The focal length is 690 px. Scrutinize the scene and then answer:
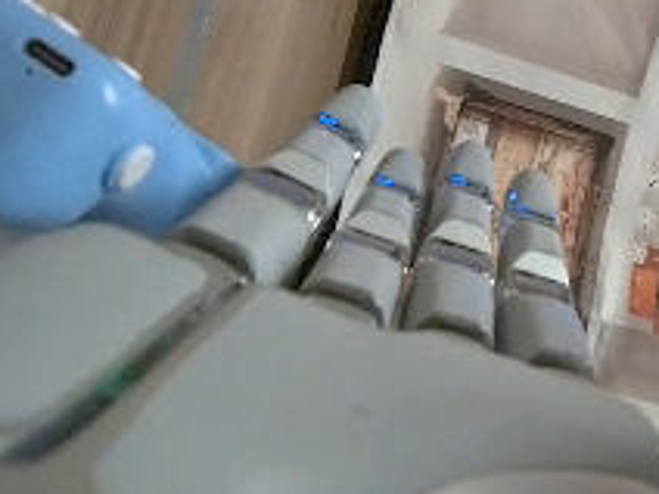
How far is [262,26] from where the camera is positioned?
0.330 m

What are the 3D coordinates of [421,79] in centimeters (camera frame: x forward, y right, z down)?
(46.4, 6.0, -10.3)

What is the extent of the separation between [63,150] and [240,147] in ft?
0.726

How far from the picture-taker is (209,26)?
0.282 meters

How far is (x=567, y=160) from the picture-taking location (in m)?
0.459

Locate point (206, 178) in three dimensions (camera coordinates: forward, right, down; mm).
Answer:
(159, -23, -14)

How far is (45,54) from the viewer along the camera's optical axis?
0.135 meters

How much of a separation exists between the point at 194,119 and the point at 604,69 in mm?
284

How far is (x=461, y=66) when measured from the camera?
461mm

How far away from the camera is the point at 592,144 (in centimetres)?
45.5

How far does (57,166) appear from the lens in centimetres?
13.4

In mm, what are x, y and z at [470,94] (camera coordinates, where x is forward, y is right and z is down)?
(463, 93, -95)

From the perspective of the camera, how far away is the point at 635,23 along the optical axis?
17.08 inches

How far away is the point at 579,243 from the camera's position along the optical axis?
457mm
